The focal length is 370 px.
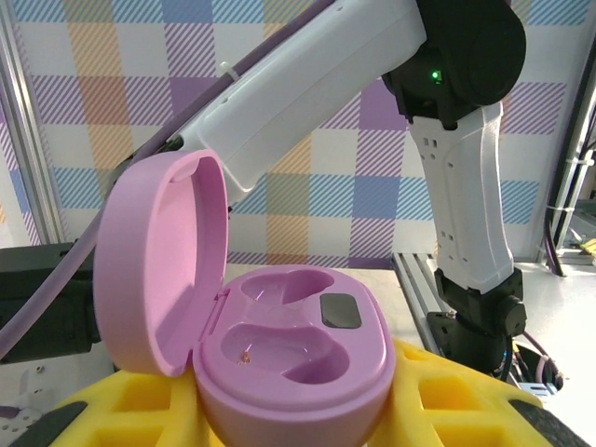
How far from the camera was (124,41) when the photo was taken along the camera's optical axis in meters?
0.650

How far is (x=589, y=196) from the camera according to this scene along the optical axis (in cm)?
101.2

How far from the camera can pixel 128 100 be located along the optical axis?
27.15 inches

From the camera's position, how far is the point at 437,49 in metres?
0.253

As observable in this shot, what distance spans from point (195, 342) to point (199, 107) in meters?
0.195

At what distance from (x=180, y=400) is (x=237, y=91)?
19.2cm

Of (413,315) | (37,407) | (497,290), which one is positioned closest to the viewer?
(37,407)

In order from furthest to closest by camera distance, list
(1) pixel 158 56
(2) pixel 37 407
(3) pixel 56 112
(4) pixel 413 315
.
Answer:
(3) pixel 56 112, (1) pixel 158 56, (4) pixel 413 315, (2) pixel 37 407

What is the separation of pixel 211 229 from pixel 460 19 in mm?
229

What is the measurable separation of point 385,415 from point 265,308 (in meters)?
0.033

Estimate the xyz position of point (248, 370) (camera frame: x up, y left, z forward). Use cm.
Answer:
(-2.5, 0.8, 6.2)

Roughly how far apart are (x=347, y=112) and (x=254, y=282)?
624mm

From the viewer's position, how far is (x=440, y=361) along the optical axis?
73 millimetres

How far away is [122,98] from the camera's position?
689 millimetres

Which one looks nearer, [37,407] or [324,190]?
[37,407]

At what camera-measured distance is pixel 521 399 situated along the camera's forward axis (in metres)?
0.061

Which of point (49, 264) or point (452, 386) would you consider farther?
point (49, 264)

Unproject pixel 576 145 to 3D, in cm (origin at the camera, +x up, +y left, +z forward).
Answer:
(13.7, -49.5, 63.0)

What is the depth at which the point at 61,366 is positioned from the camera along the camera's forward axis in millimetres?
295

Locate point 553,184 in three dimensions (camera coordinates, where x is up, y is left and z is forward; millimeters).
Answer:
(75, -489, 678)

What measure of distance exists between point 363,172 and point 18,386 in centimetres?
59.9

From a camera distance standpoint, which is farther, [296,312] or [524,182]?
[524,182]

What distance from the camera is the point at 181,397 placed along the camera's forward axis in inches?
2.47
